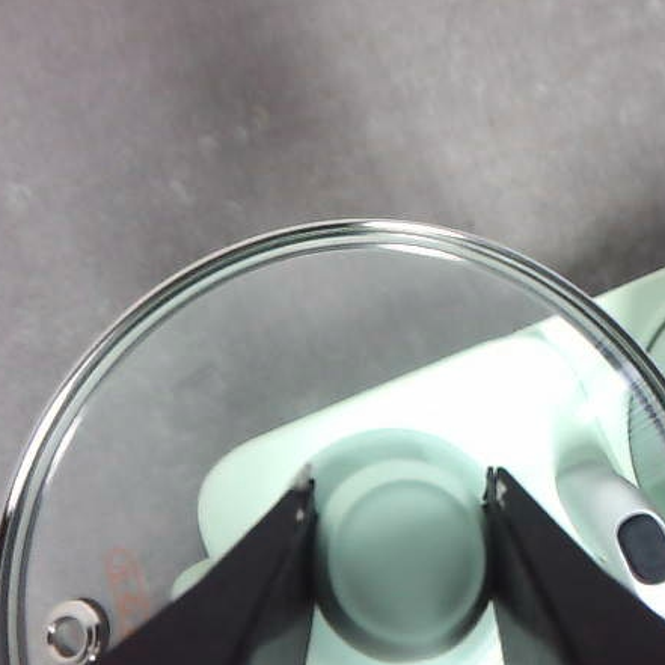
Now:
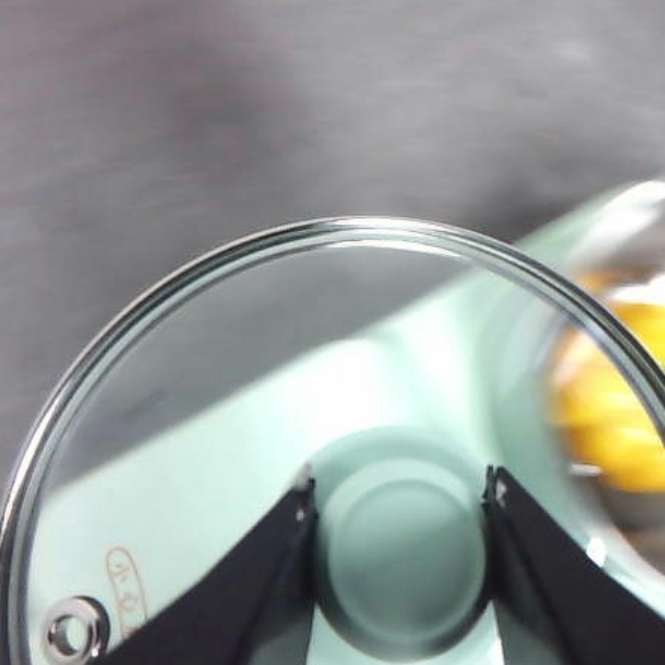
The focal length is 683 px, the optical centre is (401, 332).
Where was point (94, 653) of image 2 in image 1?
moved
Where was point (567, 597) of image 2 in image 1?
on the gripper
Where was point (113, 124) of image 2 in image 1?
[277, 100]
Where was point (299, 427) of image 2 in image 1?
[458, 412]
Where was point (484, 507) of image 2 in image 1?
on the gripper
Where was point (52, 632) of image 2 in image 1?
moved
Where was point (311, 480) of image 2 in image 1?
on the gripper
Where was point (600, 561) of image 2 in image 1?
out of view
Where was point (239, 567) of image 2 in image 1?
on the gripper
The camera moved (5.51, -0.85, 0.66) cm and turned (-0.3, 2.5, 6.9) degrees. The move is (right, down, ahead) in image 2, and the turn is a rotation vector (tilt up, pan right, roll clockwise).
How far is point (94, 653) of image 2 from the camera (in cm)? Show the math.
Same point in image 1: it moved, so can't triangulate
Depth by eye ≈ 13.2 cm
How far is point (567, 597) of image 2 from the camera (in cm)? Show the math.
Same point in image 1: it moves with the camera, so can't triangulate
Depth by eye ≈ 8.1 cm
